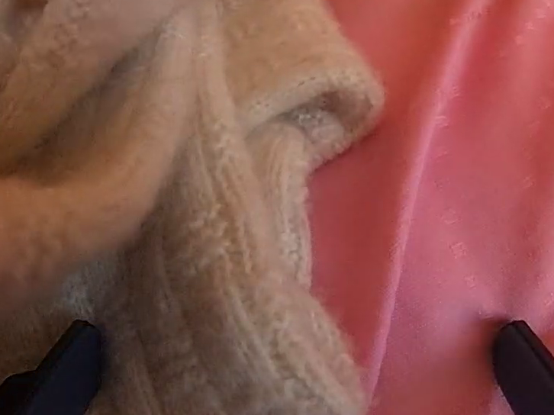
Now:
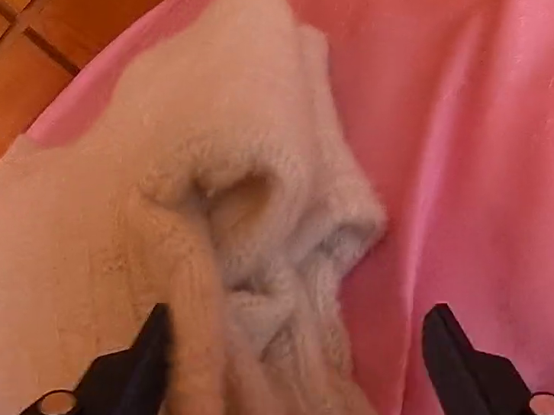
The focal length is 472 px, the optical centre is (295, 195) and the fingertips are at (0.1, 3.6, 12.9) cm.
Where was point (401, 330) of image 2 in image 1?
[394, 238]
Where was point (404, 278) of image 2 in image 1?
[406, 174]
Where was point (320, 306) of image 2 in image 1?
[283, 185]
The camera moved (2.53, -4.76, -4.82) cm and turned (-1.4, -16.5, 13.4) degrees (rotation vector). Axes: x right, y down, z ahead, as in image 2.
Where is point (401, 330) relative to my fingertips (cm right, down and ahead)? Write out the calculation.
In image 1: (394, 238)
Lens distortion: small
Without the rotation = (394, 238) rotated by (1.4, 16.5, -13.4) degrees = (555, 187)
Shift in x = 555 − 401 = 154 px
Pixels from centre = 555 − 295 = 260 px
Depth = (focal length × move right − pixels from centre × move ahead) ÷ shift = (472 × 2.53 − 260 × (-4.82)) ÷ 154 = (1194.16 − (-1253.2)) ÷ 154 = 2447.36 ÷ 154 = 15.9 cm
Right of the camera ≈ 3.7 cm
Down from the camera ≈ 4.8 cm
Offset = (right, down, depth) − fingertips = (3.7, 4.8, 15.9) − (0.1, 3.6, 12.9) = (3.6, 1.2, 3.0) cm
Between the fingers? no
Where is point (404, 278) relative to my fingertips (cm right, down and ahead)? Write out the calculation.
In image 1: (406, 174)
Lens distortion: small
Without the rotation = (406, 174) rotated by (1.4, 16.5, -13.4) degrees = (553, 114)
Shift in y = 114 − 278 = -164 px
Pixels from centre = 114 − 195 = -81 px
Depth = (focal length × move down − pixels from centre × move ahead) ÷ shift = (472 × (-4.76) − (-81) × (-4.82)) ÷ (-164) = (-2246.72 − 390.42) ÷ (-164) = -2637.14 ÷ (-164) = 16.1 cm
Right of the camera = (x − centre x) × depth ÷ focal length = (404 − 295) × 16.1 ÷ 472 = 3.7 cm
Down from the camera = (y − centre y) × depth ÷ focal length = (278 − 195) × 16.1 ÷ 472 = 2.8 cm
Offset = (right, down, depth) − fingertips = (3.7, 2.8, 16.1) − (0.1, 3.6, 12.9) = (3.6, -0.8, 3.2) cm
Between the fingers? no
